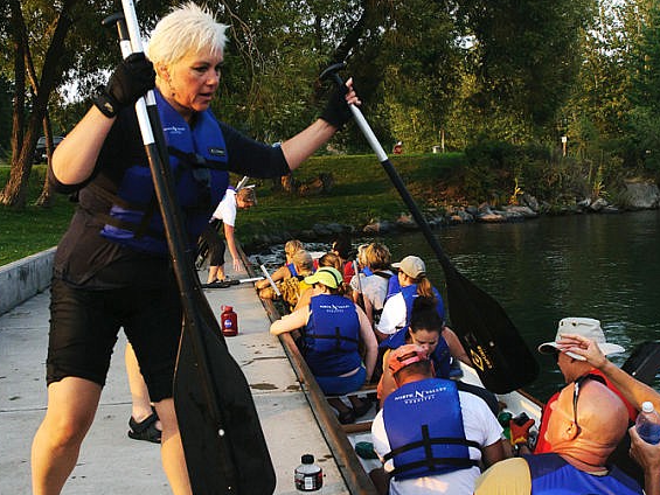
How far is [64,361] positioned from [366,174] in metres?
37.8

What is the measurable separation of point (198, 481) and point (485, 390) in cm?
283

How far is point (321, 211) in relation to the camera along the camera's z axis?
3163 cm

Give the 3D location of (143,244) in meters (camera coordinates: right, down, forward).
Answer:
(-0.68, -0.01, 3.01)

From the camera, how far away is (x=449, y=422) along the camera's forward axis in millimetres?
3708

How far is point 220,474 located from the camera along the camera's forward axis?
9.58 ft

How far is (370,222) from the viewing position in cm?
3139

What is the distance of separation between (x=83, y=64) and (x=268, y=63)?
31.8ft

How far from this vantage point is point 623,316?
14739 mm

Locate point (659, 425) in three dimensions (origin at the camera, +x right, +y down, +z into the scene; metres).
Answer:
(1.35, 0.73, 3.39)

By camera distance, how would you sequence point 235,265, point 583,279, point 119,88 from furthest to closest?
point 583,279
point 235,265
point 119,88

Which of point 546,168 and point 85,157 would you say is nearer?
point 85,157

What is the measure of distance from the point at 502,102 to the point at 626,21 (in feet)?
89.4

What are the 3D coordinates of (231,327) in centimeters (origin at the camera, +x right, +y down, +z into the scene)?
(-103, 84, 866)

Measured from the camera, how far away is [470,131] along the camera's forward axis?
46.2 meters

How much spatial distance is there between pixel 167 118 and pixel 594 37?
5574cm

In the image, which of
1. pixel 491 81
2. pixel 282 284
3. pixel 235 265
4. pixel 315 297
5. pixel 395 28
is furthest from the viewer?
pixel 491 81

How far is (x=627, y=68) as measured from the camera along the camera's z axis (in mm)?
51685

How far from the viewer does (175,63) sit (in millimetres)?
2934

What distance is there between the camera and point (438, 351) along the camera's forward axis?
6.17 m

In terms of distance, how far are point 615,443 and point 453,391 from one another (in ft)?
3.17

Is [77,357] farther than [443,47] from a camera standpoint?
No

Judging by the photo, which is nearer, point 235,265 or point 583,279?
point 235,265
